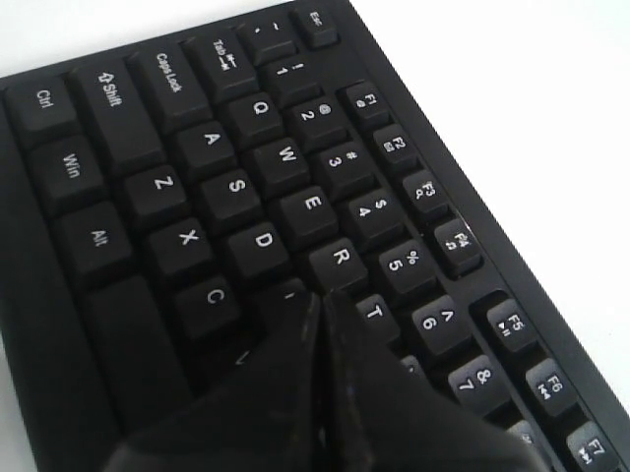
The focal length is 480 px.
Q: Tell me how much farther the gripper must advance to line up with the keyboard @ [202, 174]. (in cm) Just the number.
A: 4.2
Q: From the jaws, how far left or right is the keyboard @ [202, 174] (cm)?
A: left: 3.5
